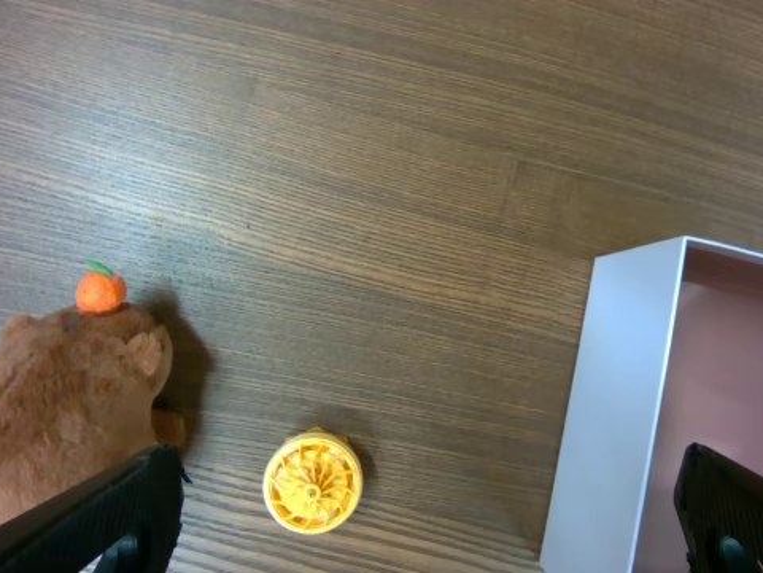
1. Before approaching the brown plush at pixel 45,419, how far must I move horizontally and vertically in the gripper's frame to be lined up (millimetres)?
You'd move 153 mm left and 64 mm down.
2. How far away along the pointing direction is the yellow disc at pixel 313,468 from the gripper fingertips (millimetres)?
129 mm.
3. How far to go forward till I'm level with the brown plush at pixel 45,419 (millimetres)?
Roughly 88 mm ahead of the tips.
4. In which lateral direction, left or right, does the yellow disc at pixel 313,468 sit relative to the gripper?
The answer is left.
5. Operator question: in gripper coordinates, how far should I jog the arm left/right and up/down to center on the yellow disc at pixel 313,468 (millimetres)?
You'd move 62 mm left and 131 mm down.
